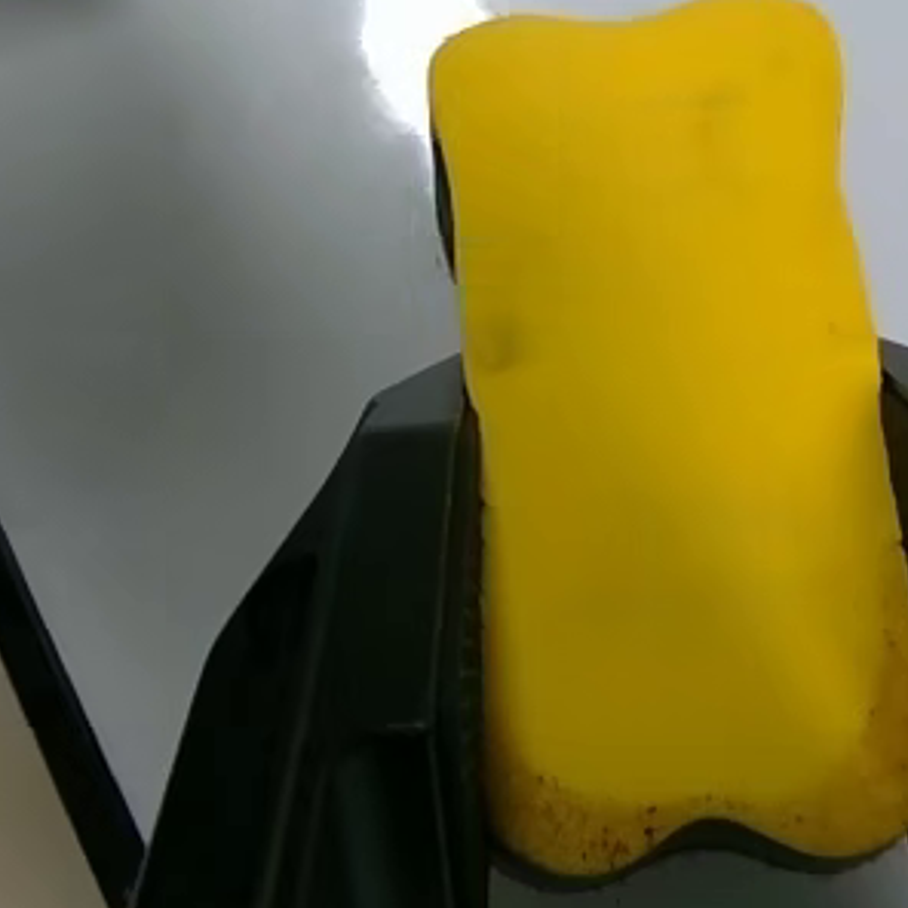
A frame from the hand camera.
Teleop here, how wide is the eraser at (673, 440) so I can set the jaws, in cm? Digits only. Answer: 2.7
